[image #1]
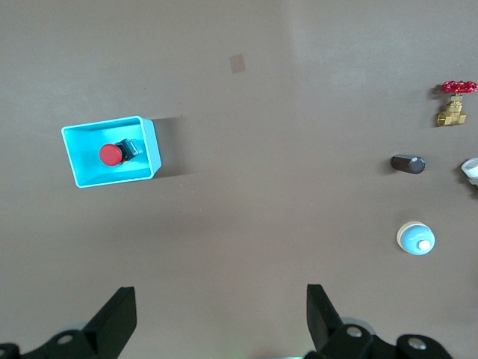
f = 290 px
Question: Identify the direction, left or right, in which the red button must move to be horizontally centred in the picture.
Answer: Right

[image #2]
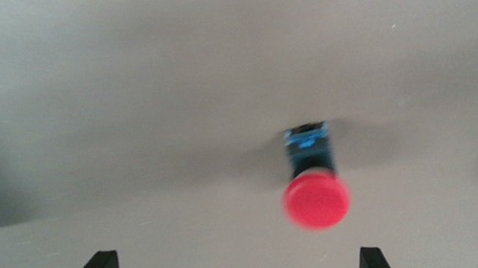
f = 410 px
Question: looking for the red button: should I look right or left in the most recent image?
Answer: Right

